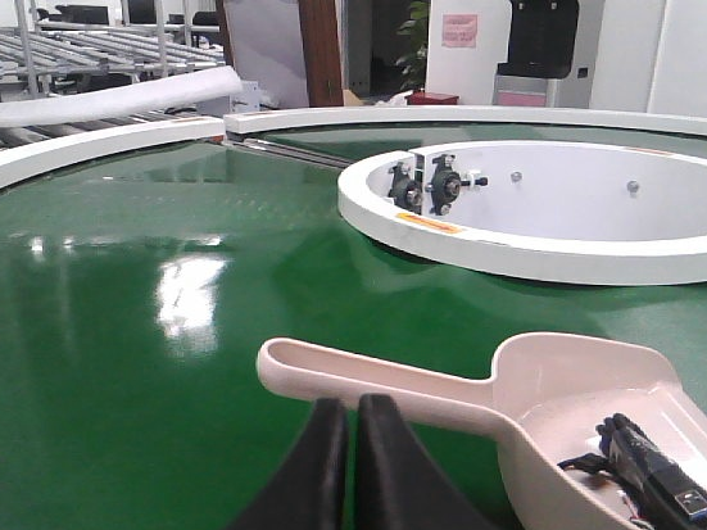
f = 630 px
Q: Along the gripper's pointing direction, would the dustpan at pixel (x=549, y=481) lie beyond a 27 centimeters advance? (yes/no)
A: No
Q: how much do we shift the wrist sideways to center the fingers on the dustpan at pixel (x=549, y=481)
Give it in cm.
A: 8.8 centimeters right
Q: Point the gripper at the dustpan at pixel (x=549, y=481): going by the camera picture, up or down?
A: Down
